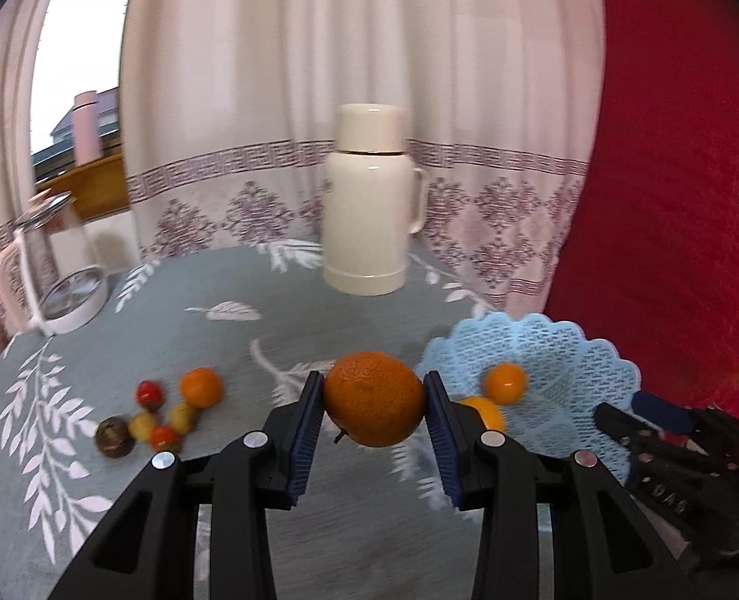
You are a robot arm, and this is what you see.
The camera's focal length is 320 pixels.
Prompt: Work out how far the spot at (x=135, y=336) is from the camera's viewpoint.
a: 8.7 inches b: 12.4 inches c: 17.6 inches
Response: b: 12.4 inches

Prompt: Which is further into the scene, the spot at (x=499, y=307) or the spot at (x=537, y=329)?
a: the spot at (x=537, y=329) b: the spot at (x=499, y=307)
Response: b: the spot at (x=499, y=307)

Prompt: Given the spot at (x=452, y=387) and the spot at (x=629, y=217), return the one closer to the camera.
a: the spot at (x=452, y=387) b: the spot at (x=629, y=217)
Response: a: the spot at (x=452, y=387)

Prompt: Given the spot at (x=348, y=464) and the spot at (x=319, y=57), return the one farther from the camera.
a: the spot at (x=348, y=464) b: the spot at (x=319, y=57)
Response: b: the spot at (x=319, y=57)

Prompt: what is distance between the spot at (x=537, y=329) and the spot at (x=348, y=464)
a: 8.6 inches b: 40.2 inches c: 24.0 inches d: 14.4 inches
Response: a: 8.6 inches

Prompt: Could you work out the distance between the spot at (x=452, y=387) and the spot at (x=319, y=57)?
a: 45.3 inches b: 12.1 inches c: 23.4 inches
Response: c: 23.4 inches

